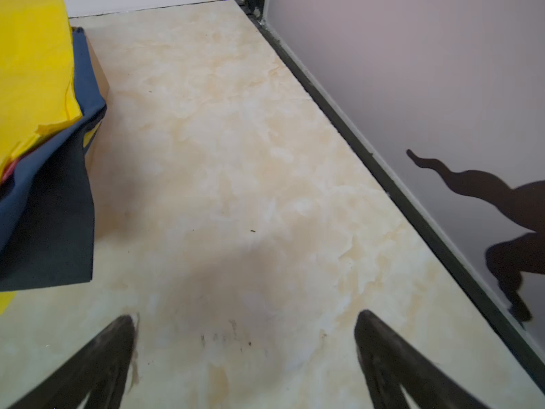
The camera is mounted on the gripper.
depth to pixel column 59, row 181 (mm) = 113
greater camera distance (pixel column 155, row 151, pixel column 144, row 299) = pixel column 155, row 151
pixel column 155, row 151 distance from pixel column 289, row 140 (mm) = 139
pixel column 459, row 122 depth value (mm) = 241
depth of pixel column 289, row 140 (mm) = 250
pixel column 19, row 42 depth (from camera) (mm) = 167
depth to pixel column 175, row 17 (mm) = 323
